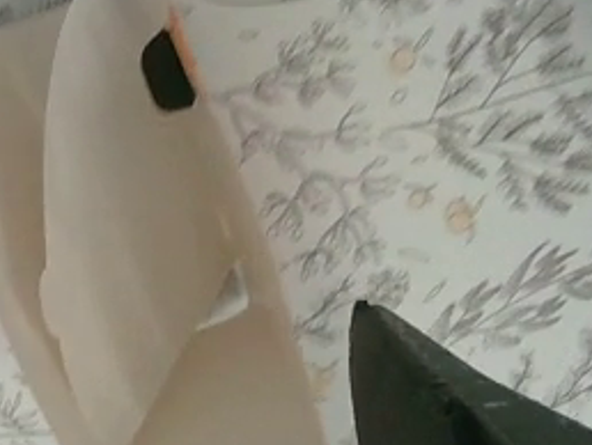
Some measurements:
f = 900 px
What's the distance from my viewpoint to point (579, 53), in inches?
Around 14.0 in.
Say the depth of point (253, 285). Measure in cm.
It's about 34.7 cm away.
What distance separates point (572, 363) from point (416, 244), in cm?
I'd say 9.4 cm.
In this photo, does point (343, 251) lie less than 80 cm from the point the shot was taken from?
yep
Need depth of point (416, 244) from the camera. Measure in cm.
Point (416, 244) sits about 36.2 cm away.
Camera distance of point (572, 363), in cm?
Somewhere near 40.0 cm.
